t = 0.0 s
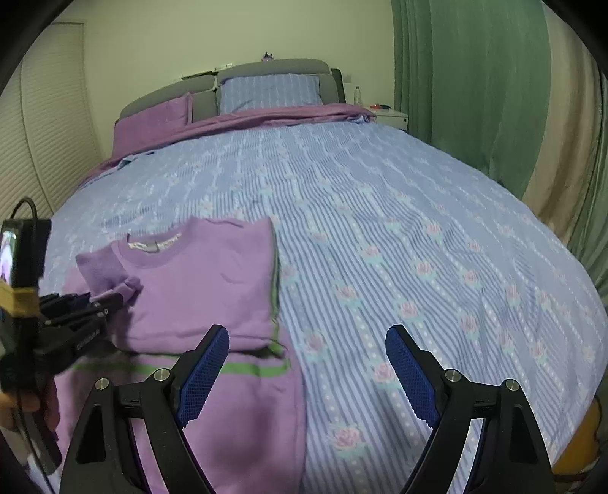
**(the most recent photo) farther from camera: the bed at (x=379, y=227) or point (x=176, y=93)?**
Point (x=176, y=93).

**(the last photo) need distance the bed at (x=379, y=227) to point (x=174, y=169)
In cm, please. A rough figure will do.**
53 cm.

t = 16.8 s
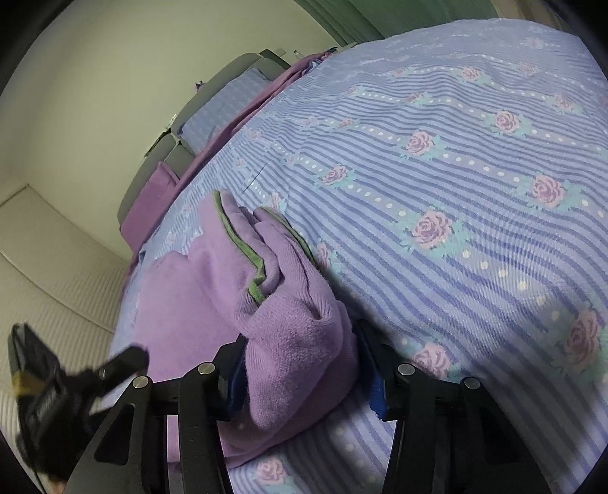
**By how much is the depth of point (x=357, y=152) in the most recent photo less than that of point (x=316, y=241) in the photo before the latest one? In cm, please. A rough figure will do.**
14 cm.

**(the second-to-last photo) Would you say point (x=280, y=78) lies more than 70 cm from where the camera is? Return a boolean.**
True

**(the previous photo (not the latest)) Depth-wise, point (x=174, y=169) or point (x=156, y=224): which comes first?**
Point (x=156, y=224).

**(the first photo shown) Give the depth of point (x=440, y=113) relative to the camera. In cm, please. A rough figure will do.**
118 cm.

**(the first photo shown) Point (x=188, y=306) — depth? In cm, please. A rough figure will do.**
22 cm.

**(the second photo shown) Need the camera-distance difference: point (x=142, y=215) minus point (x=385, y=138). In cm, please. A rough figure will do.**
126 cm.

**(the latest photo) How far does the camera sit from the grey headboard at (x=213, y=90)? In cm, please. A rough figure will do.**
122 cm.

